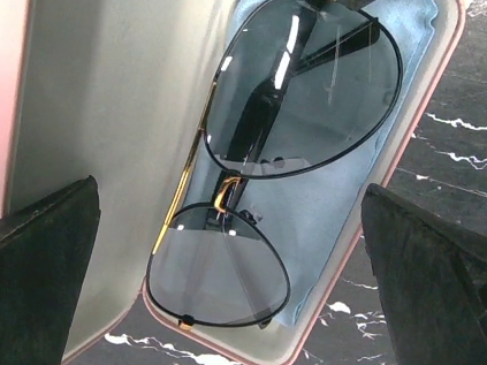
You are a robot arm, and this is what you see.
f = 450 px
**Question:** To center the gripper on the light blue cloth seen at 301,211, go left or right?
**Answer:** right

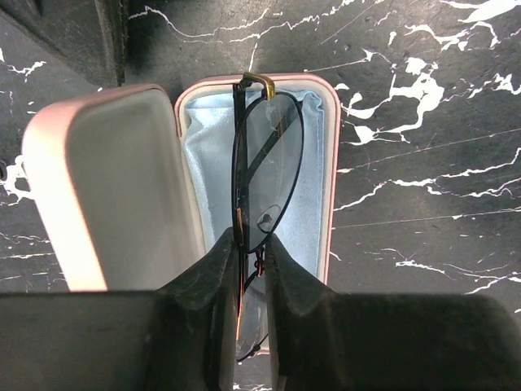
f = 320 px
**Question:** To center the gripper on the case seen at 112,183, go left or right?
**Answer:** left

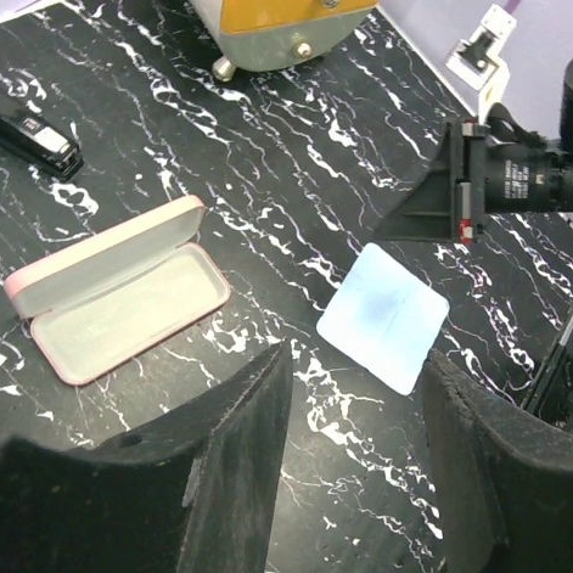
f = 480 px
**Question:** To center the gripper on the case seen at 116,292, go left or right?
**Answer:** left

